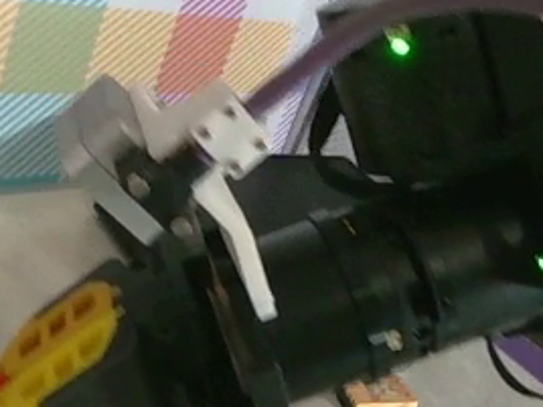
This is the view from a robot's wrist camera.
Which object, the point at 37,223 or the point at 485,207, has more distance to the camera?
the point at 37,223
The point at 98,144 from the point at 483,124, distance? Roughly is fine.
12 cm
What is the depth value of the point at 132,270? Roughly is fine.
28 cm
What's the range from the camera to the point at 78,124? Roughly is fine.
23 cm
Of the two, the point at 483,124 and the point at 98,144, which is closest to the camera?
the point at 98,144
